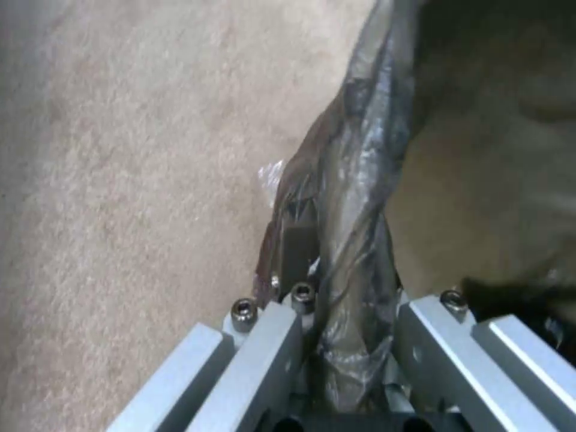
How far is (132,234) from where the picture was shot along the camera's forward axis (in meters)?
0.338

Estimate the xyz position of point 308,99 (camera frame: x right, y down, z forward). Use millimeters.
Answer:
(29, -130, 420)

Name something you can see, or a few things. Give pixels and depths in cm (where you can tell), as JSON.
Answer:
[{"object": "trash can", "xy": [359, 150]}, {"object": "floor", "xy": [120, 150], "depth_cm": 36.7}]

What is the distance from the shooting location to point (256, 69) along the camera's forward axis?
0.426 meters

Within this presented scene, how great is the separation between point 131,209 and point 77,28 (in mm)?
238

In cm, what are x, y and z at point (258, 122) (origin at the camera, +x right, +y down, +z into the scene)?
(-3.9, -10.1, 40.2)

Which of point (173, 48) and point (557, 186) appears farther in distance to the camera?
point (173, 48)

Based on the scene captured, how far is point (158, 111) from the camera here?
1.270 ft

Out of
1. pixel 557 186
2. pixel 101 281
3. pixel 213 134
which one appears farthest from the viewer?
pixel 213 134

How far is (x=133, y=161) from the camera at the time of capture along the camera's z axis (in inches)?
14.35

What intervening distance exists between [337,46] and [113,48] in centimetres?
32.7

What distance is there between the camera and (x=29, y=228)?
33.2cm

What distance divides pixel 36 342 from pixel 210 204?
0.206 m

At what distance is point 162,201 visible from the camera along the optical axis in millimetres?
353

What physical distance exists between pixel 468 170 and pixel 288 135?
0.232 metres

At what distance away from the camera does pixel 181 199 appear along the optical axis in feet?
1.167

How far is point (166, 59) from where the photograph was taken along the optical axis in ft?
1.353

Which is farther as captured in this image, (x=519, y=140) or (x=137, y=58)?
(x=137, y=58)
